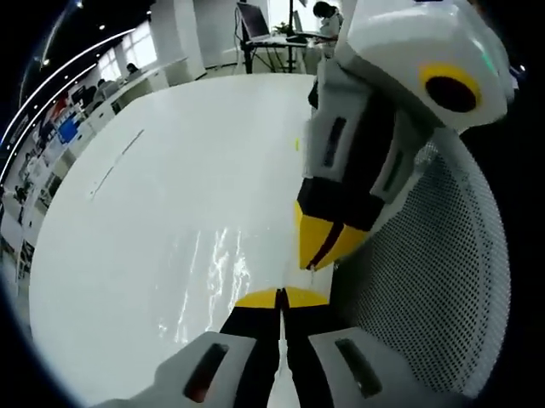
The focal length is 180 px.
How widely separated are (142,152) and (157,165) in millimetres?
114

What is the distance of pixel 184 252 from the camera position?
0.216m

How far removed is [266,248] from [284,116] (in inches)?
12.49

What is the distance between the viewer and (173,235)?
231mm

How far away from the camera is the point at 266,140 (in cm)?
33.7

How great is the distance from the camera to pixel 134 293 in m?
0.177

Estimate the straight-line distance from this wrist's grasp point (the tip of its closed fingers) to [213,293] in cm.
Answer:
11.1

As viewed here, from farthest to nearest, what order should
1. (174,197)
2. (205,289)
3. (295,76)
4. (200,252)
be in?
(295,76)
(174,197)
(200,252)
(205,289)

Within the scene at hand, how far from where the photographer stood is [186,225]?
0.240 m

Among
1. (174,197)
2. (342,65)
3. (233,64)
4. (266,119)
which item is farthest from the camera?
(233,64)

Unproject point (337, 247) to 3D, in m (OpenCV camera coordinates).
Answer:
(0.041, 0.029, 0.117)

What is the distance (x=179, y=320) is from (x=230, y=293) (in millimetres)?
81

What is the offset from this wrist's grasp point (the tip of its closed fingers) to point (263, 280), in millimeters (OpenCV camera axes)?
(-14, 36, 72)

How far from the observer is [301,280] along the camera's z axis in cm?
19.3

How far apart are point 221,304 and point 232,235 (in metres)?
0.090

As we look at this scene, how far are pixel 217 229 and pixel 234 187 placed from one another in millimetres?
73

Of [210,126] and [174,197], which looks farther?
[210,126]

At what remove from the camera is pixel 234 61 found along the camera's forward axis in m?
3.609

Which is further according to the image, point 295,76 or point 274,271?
point 295,76

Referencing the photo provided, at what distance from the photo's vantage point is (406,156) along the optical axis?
3.58 inches

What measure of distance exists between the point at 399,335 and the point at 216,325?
0.197 meters

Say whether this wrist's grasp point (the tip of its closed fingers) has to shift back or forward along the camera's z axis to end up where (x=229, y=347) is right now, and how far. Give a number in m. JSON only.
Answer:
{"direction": "back", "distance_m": 0.076}

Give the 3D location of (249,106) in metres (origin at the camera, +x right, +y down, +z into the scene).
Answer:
(-0.074, -0.265, 0.432)

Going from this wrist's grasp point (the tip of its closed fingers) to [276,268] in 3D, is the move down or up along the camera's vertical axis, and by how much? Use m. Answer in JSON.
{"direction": "down", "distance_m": 0.024}

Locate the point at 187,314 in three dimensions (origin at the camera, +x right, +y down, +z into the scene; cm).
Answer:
(-10.9, 13.4, 17.0)

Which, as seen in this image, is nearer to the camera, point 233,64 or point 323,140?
point 323,140

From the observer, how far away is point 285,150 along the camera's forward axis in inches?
12.47
